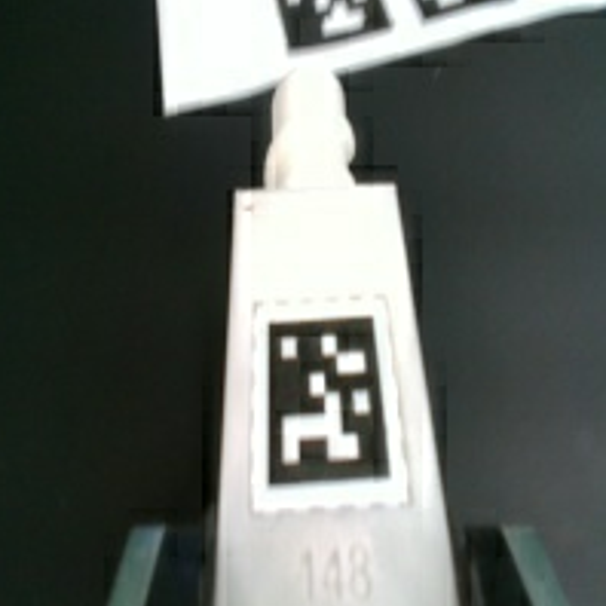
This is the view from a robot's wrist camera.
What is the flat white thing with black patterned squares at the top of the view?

A sheet with printed square markers

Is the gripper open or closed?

The gripper looks open, with its two fingertips apart at the bottom edge of the view.

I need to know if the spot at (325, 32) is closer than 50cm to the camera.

yes

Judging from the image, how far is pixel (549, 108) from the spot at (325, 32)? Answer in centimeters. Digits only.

9.4

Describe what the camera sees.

A pale, tapered piece with a rounded knob at its far end lies on a dark surface, with a black-and-white square marker on its face. Part of a white sheet with similar markers shows at the top, and two gripper fingertips show at the bottom.

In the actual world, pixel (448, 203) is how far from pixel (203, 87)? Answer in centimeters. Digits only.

10.1

